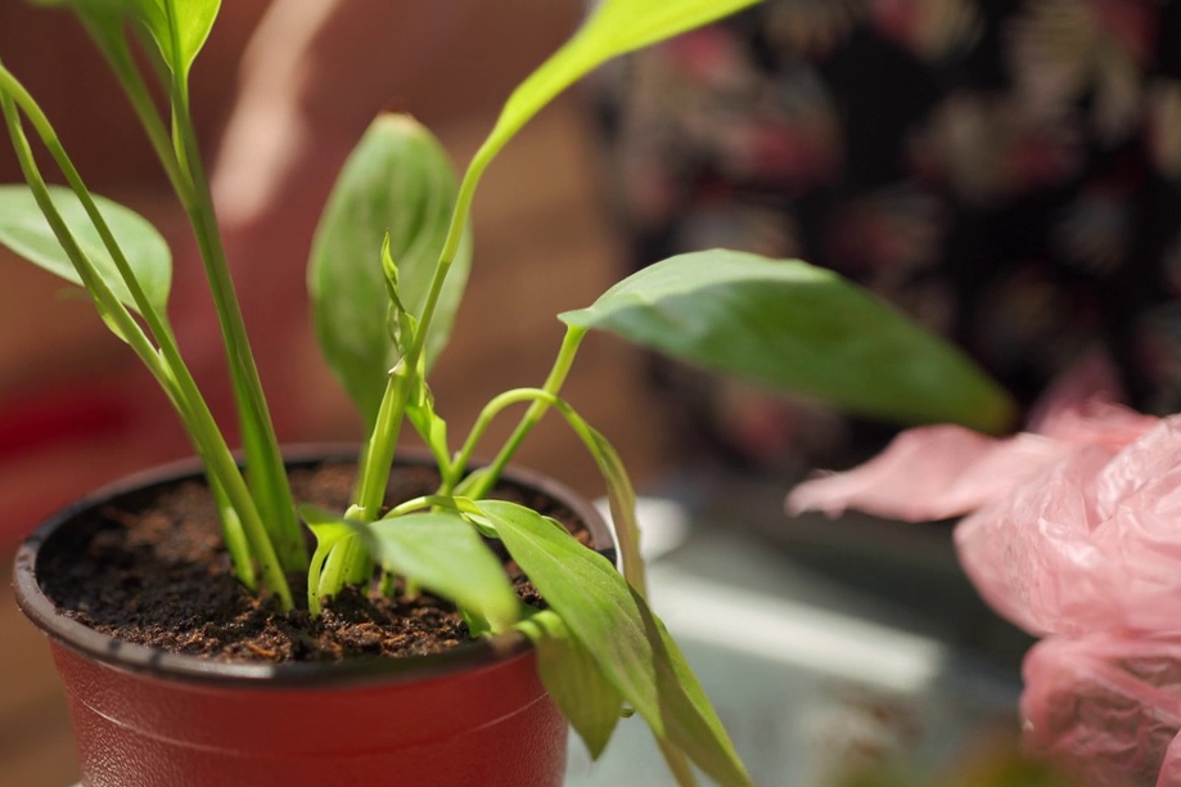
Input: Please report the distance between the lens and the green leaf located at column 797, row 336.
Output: Approximately 0.298 m.
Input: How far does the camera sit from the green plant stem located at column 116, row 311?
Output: Depth: 0.382 m.
